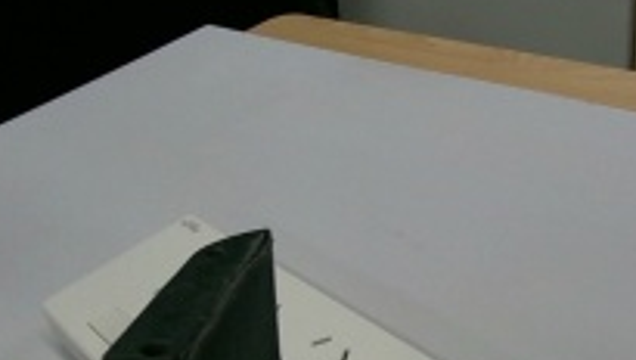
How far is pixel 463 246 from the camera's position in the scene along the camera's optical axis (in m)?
0.336

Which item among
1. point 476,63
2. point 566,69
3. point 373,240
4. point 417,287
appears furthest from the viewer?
point 476,63

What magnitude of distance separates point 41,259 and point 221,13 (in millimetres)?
936

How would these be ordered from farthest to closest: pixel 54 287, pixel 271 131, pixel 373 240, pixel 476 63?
pixel 476 63, pixel 271 131, pixel 54 287, pixel 373 240

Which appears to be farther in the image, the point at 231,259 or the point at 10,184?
the point at 10,184

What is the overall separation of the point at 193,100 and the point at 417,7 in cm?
122.1

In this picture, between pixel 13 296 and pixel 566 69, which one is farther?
pixel 566 69

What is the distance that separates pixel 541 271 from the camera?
1.011 feet

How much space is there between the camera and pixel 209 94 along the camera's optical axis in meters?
0.553

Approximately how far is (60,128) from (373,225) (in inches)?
11.68

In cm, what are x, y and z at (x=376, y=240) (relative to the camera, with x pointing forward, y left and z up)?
(35.6, -3.2, -3.2)

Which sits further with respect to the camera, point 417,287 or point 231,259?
point 417,287

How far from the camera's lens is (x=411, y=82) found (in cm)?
50.7

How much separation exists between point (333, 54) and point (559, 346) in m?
0.362

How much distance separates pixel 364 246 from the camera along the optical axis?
354 millimetres

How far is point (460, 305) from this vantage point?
0.990 feet

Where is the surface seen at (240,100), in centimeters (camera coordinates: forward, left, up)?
(53.5, 5.7, 6.0)

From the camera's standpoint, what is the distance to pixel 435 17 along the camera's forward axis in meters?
1.649

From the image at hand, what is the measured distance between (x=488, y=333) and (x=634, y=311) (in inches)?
2.55

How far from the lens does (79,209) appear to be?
446mm

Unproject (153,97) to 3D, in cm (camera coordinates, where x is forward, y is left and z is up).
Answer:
(56.9, 12.8, 6.4)

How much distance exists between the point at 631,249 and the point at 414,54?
317 millimetres

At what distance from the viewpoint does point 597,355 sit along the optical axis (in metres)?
0.260
